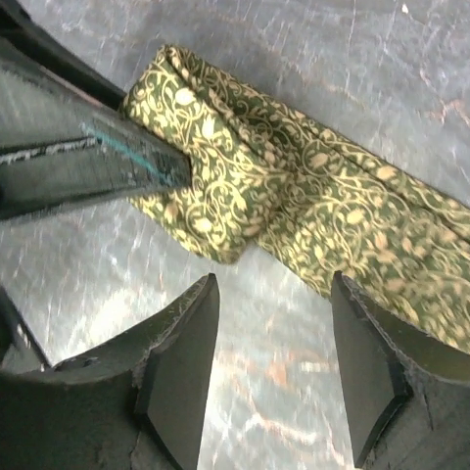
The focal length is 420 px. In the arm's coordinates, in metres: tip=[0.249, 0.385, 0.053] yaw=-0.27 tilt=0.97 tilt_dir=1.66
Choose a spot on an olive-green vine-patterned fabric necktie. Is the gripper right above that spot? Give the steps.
Olive-green vine-patterned fabric necktie: pixel (374, 235)
Going straight down, the gripper lands at: (315, 274)
Error right in the picture ≈ 0.026 m
Error up in the picture ≈ 0.018 m
Picture right, in the arm's axes = (cos(yaw), sin(yaw)) = (cos(-0.27), sin(-0.27)) = (0.964, -0.267)
Picture up, in the arm's axes = (-sin(yaw), cos(yaw)) = (0.267, 0.964)
Move = error right × picture right + error up × picture up = 0.026 × (0.964, -0.267) + 0.018 × (0.267, 0.964) = (0.030, 0.010) m
New position = tip + move = (0.249, 0.385) + (0.030, 0.010) = (0.279, 0.395) m
Length of the move = √(0.030² + 0.010²) = 0.032 m
Lined up (within 0.02 m)? 0.032 ≥ 0.02, so no
